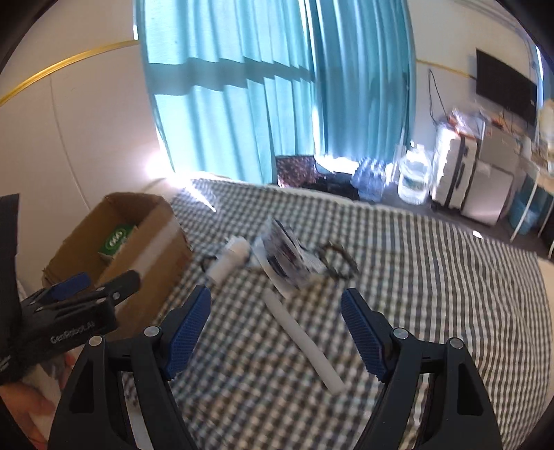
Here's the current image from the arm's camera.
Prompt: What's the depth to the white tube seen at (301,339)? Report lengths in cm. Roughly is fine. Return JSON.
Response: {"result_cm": 27}

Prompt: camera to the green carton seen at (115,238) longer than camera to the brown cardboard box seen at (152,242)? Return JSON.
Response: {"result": true}

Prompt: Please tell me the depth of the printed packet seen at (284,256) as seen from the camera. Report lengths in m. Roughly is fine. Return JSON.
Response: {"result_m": 0.33}

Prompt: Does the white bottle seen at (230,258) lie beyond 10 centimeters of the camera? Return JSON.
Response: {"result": true}

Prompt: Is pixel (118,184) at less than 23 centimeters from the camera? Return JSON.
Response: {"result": false}

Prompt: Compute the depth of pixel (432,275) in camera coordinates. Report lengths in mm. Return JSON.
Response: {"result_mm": 294}

